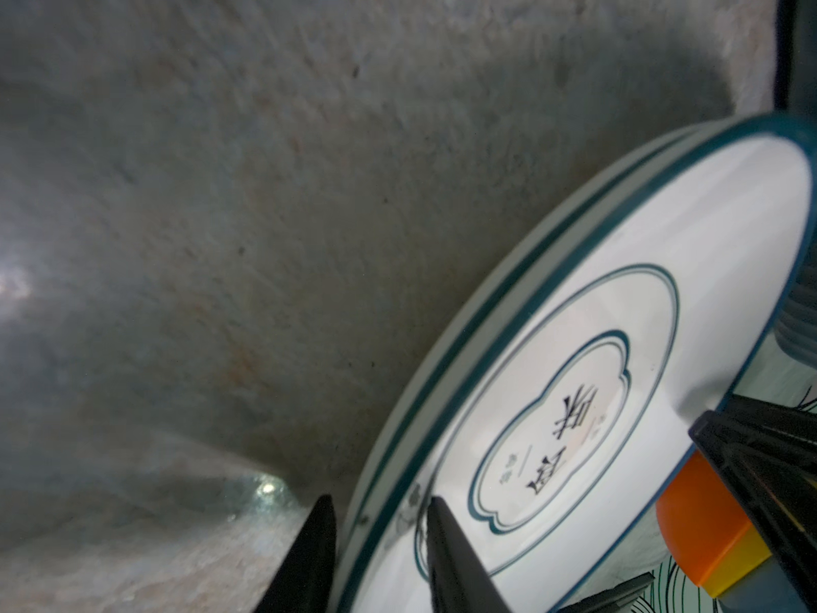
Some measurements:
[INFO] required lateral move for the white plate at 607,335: right
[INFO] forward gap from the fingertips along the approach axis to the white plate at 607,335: 40 mm
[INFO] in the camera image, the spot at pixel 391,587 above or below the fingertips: below
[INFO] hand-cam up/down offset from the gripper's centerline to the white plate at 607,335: up 29 mm
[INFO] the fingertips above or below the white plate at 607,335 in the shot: below
